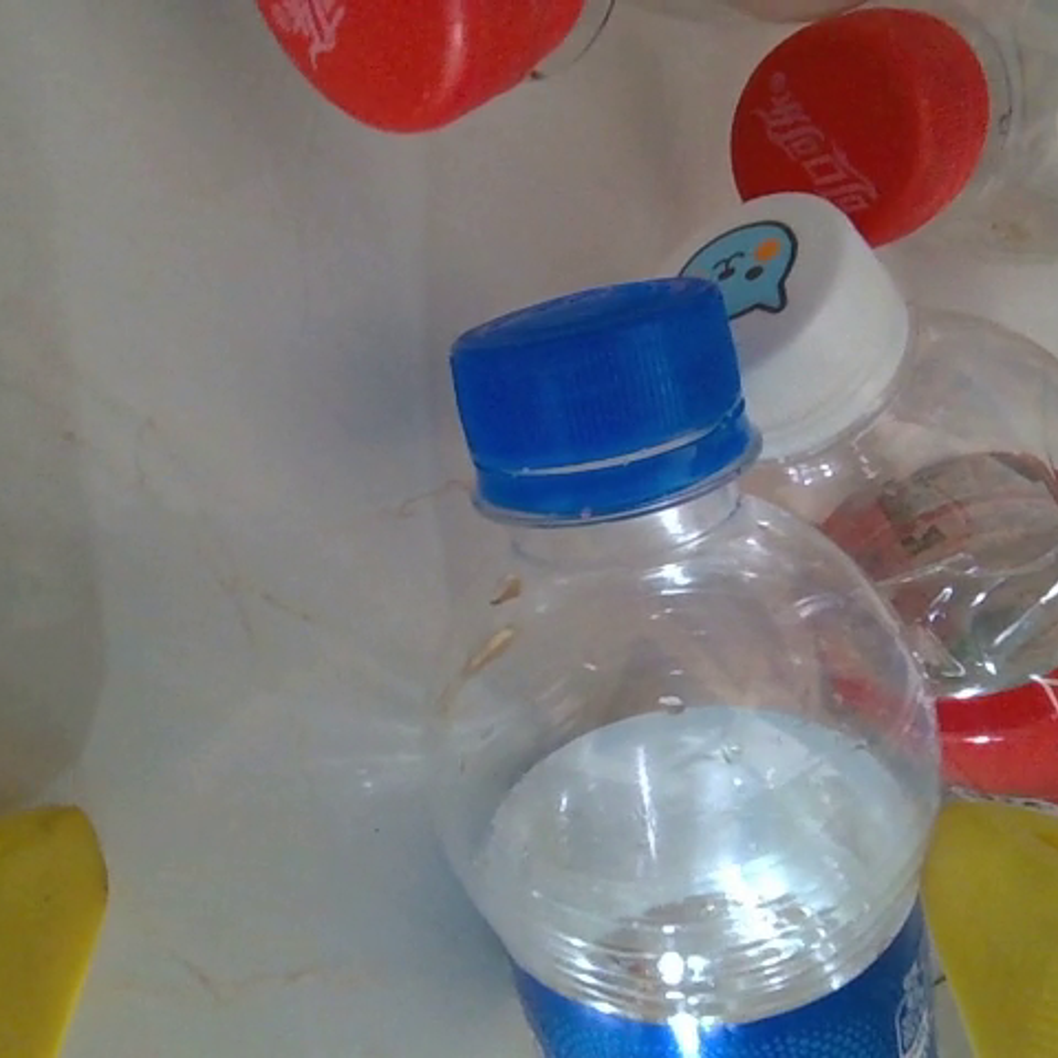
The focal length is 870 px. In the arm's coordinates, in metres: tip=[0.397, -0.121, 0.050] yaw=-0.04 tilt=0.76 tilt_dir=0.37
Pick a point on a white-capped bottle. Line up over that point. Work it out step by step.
White-capped bottle: pixel (935, 508)
Where the gripper would land: (509, 850)
Gap right in the picture ≈ 0.075 m
Gap up in the picture ≈ 0.031 m
Picture right, in the arm's axes = (cos(yaw), sin(yaw)) = (cos(-0.04), sin(-0.04)) = (0.999, -0.040)
Picture up, in the arm's axes = (-sin(yaw), cos(yaw)) = (0.040, 0.999)
Move = gap right × picture right + gap up × picture up = 0.075 × (0.999, -0.040) + 0.031 × (0.040, 0.999) = (0.076, 0.028) m
Goal = tip + move = (0.397, -0.121) + (0.076, 0.028) = (0.473, -0.093) m
Length of the move = √(0.076² + 0.028²) = 0.081 m
Lined up before the move (within 0.02 m)? 0.081 ≥ 0.02, so no
